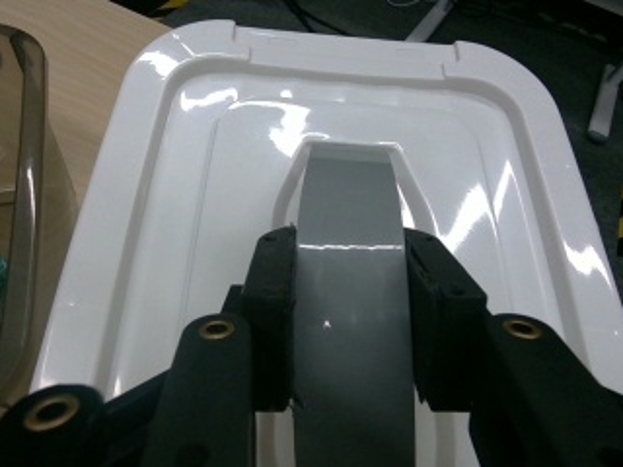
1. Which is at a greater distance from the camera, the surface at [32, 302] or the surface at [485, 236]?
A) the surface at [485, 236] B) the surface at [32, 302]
B)
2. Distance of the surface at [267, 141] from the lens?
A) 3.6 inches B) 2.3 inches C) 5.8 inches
C)
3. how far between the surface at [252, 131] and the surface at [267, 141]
0.3 inches
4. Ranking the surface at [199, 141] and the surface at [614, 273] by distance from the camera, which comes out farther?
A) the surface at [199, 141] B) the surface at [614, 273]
B)
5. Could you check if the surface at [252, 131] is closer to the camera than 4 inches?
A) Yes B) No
B)
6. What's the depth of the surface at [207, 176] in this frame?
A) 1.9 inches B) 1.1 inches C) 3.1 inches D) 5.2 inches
D)
